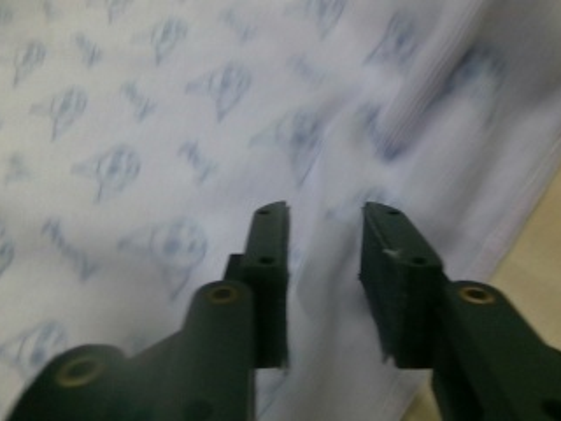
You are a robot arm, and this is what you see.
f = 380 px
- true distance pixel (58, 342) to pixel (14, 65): 16.5 centimetres
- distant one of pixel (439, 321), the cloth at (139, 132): The cloth at (139, 132)
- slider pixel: No slider in view
